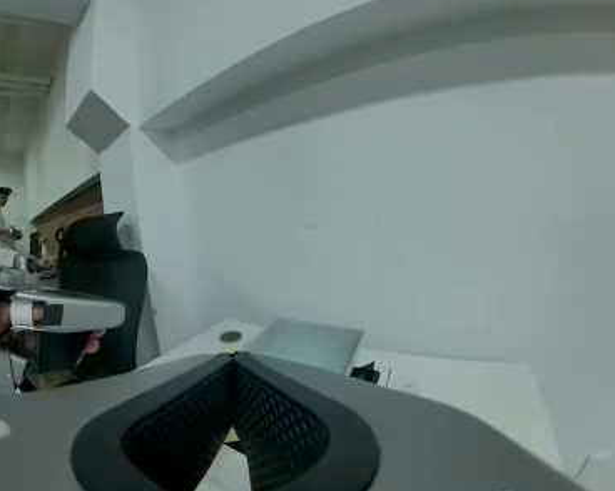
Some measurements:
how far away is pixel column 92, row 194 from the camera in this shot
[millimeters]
Around 1456 mm.

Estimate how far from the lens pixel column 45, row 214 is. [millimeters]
Around 2350 mm.

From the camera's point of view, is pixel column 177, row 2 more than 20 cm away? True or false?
True.

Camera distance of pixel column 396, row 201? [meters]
Around 0.590 m.

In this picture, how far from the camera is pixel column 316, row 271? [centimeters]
Around 71.5 cm.

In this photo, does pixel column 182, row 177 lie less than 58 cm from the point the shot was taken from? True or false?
False.

